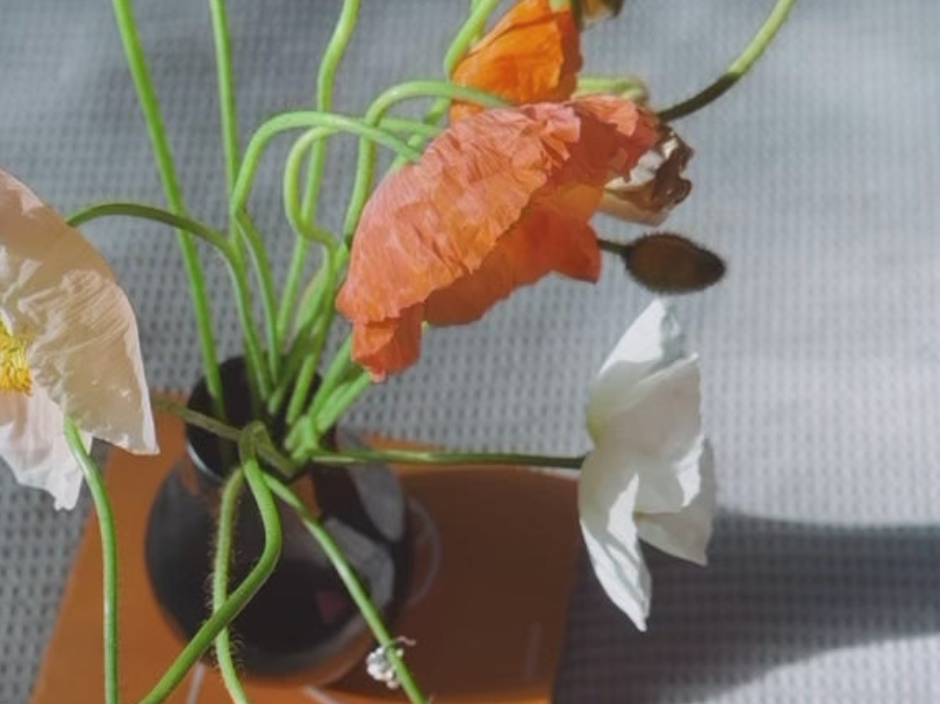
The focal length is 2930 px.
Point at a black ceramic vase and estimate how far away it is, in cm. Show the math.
Pixel: (300, 573)
Opposite edges: (176, 469), (372, 636)
Apparent span = sqrt((372 - 176)^2 + (636 - 469)^2) = 257 px
Actual span: about 7.2 cm
Depth = focal length * actual span / apparent span = 2930 * 7.2 / 257 = 82.1 cm
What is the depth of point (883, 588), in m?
0.950
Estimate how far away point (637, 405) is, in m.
0.706
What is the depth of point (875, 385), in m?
0.996
